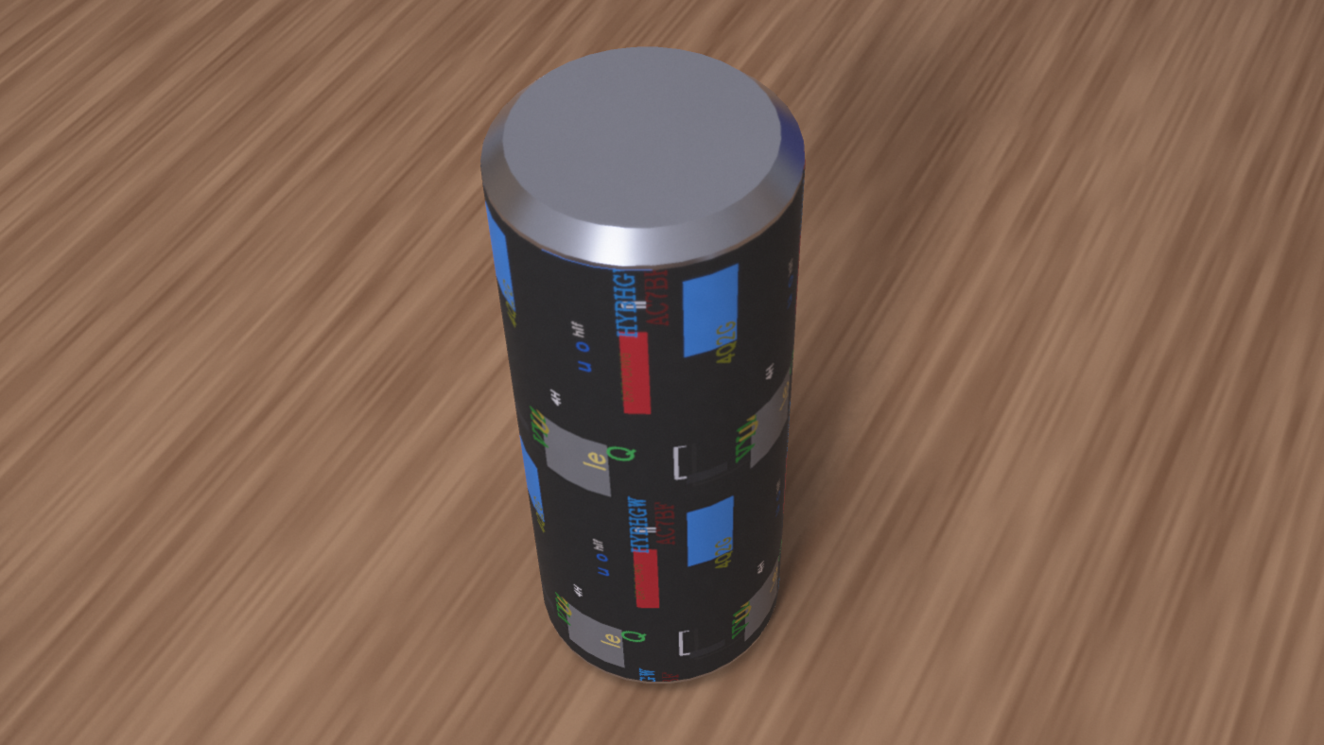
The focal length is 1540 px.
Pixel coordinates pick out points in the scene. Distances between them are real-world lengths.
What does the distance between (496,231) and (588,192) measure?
19 millimetres

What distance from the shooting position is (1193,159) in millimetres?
442

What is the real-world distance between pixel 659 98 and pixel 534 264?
36 mm

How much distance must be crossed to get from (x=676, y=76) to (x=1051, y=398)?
0.549 feet

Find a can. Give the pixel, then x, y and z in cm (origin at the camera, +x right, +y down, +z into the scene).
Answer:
(651, 348), at (-0.2, -0.4, 24.9)

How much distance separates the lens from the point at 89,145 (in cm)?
45.7

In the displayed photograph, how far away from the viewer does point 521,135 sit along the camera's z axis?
0.817 ft

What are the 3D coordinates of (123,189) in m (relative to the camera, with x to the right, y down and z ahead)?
(-0.155, -0.053, 0.444)

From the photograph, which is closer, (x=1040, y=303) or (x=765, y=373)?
(x=765, y=373)

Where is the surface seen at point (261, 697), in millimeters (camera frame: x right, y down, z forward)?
(-87, 70, 334)

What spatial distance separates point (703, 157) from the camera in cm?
24.5

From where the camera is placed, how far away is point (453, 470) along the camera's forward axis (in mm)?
374

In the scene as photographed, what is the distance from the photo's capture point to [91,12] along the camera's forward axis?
50.1cm

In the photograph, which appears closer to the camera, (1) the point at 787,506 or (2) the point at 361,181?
(1) the point at 787,506

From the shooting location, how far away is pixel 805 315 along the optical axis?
40.5 cm

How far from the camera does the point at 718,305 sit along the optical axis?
24.5 cm

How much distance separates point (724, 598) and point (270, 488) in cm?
12.4

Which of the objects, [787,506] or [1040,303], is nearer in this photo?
[787,506]
